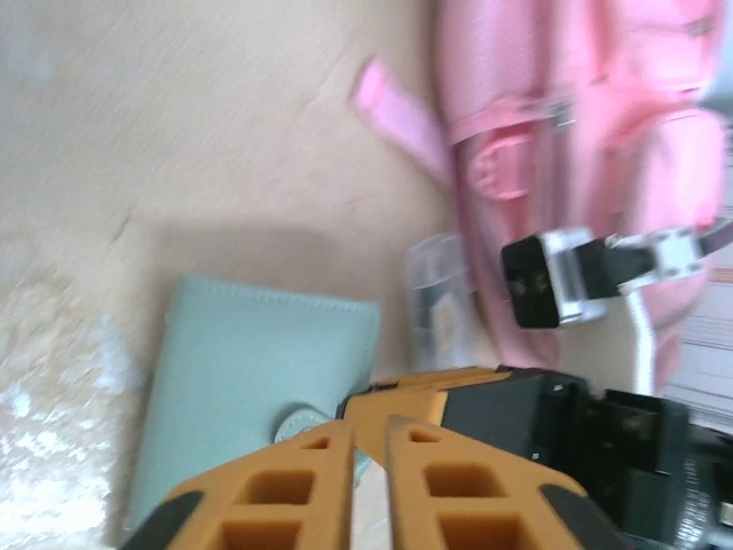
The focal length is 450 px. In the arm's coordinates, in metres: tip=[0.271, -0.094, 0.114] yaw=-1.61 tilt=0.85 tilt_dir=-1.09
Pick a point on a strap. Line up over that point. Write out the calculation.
Strap: pixel (397, 115)
Spot straight below the gripper: (200, 363)
Error right in the image ≈ 0.118 m
Error up in the image ≈ 0.108 m
Image right, in the arm's axes = (cos(yaw), sin(yaw)) = (cos(-1.61), sin(-1.61)) = (-0.039, -0.999)
Image up, in the arm's axes = (-sin(yaw), cos(yaw)) = (0.999, -0.039)
Move = error right × image right + error up × image up = 0.118 × (-0.039, -0.999) + 0.108 × (0.999, -0.039) = (0.103, -0.122) m
New position = tip + move = (0.271, -0.094) + (0.103, -0.122) = (0.374, -0.216) m
Distance to move = √(0.103² + (-0.122)²) = 0.160 m
Lined up already (within 0.02 m)? 0.160 ≥ 0.02, so no
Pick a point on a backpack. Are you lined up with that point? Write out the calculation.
Backpack: pixel (570, 125)
Spot straight below the gripper: (200, 363)
Error right in the image ≈ 0.175 m
Error up in the image ≈ 0.100 m
Image right, in the arm's axes = (cos(yaw), sin(yaw)) = (cos(-1.61), sin(-1.61)) = (-0.039, -0.999)
Image up, in the arm's axes = (-sin(yaw), cos(yaw)) = (0.999, -0.039)
Move = error right × image right + error up × image up = 0.175 × (-0.039, -0.999) + 0.100 × (0.999, -0.039) = (0.093, -0.179) m
New position = tip + move = (0.271, -0.094) + (0.093, -0.179) = (0.364, -0.273) m
Distance to move = √(0.093² + (-0.179)²) = 0.202 m
Lined up (within 0.02 m)? 0.202 ≥ 0.02, so no
